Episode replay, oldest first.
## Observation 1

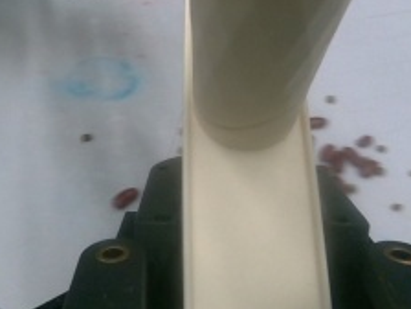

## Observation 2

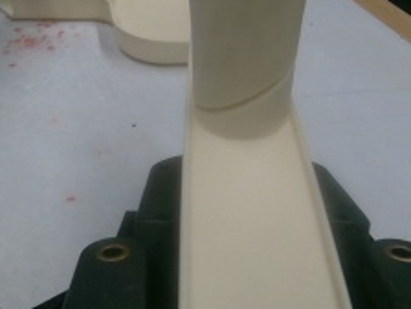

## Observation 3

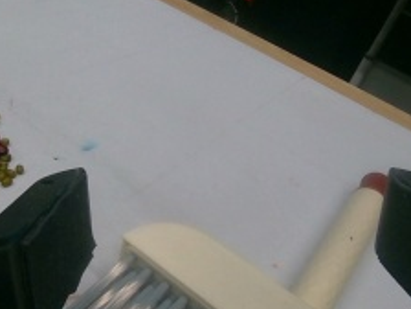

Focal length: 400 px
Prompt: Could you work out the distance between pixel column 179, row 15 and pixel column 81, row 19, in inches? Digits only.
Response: 4.9

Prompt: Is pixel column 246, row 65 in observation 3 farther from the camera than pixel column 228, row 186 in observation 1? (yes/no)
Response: Yes.

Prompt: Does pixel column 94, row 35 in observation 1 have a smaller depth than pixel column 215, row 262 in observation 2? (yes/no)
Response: No.

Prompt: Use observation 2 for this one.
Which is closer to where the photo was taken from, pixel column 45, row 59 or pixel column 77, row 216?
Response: pixel column 77, row 216

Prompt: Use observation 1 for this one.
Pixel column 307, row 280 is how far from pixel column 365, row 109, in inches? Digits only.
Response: 9.3

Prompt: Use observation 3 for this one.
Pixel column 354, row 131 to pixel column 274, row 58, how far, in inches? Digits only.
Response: 6.7

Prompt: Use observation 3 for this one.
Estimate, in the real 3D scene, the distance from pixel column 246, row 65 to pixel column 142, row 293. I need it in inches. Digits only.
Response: 11.4

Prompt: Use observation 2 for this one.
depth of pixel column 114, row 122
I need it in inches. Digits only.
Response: 9.0

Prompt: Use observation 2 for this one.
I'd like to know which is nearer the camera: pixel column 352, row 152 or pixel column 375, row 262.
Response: pixel column 375, row 262

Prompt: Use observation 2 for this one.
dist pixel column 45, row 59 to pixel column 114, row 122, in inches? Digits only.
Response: 3.2

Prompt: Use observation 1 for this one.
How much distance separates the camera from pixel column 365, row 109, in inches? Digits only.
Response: 11.1

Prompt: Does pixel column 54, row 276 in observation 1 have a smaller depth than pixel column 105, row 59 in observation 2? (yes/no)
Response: Yes.

